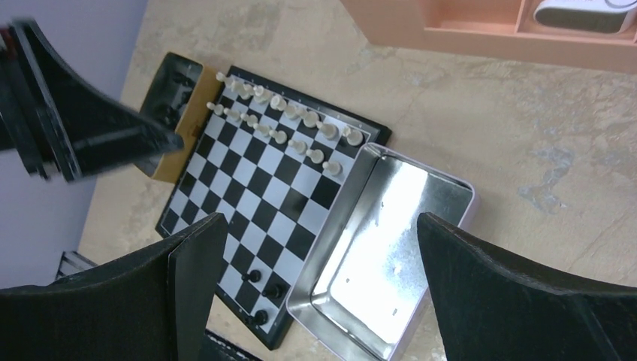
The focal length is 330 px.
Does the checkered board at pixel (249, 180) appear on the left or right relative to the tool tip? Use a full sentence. The side of the gripper that the checkered board is on is the left.
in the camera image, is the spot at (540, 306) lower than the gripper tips Yes.
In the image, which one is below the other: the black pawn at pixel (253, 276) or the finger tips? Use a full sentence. In the image, the black pawn at pixel (253, 276) is below the finger tips.
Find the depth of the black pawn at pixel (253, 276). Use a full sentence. Relative to the camera, the black pawn at pixel (253, 276) sits at a depth of 0.390 m.
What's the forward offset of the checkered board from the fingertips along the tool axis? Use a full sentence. In the gripper's forward direction, the gap from the tips to the checkered board measures 0.192 m.
